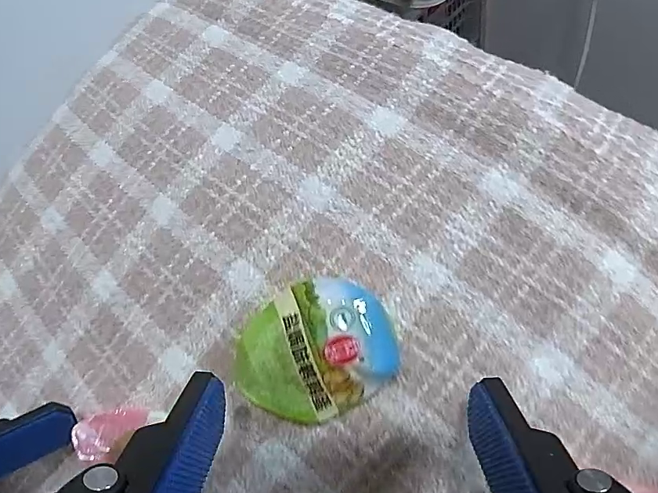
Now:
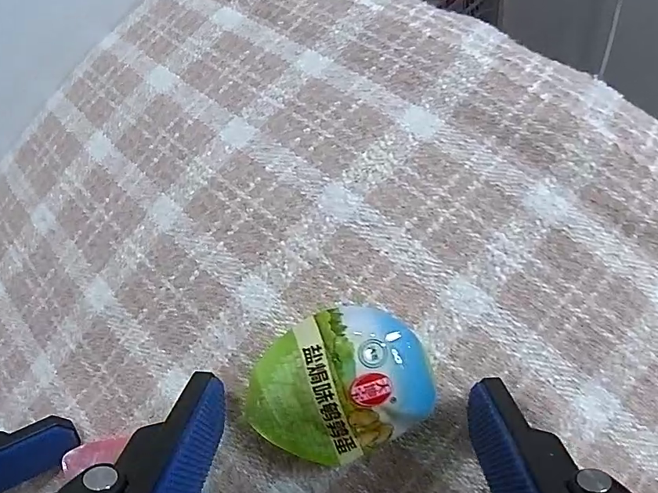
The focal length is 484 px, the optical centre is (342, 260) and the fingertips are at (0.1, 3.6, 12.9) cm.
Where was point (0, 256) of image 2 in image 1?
[12, 256]
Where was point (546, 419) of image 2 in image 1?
[504, 377]
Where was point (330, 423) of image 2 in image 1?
[308, 383]
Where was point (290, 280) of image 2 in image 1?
[273, 263]
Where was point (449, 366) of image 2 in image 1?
[414, 332]
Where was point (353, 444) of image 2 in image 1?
[329, 401]
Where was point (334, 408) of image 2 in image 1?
[310, 368]
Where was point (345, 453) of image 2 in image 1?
[322, 410]
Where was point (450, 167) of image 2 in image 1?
[412, 159]
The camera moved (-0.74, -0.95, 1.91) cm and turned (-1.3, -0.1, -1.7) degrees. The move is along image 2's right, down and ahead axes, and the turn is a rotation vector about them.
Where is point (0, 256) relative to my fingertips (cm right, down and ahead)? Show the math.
Same point in image 1: (12, 256)
Lens distortion: too large to triangulate
Depth: about 17.2 cm
Right of the camera: about -14.9 cm
Down from the camera: about -0.2 cm
From the fingertips = (right, down, depth) - fingertips = (-14.9, -0.2, 17.2) - (0.1, 3.6, 12.9) = (-15.0, -3.8, 4.3) cm
Would closing now pinch that exact spot? no
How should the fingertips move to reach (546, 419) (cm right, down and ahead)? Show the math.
Same point in image 1: (504, 377)
Lens distortion: too large to triangulate
Depth: about 11.7 cm
Right of the camera: about 5.5 cm
Down from the camera: about 4.3 cm
From the fingertips = (right, down, depth) - fingertips = (5.5, 4.3, 11.7) - (0.1, 3.6, 12.9) = (5.4, 0.7, -1.2) cm
Would closing now pinch that exact spot? no
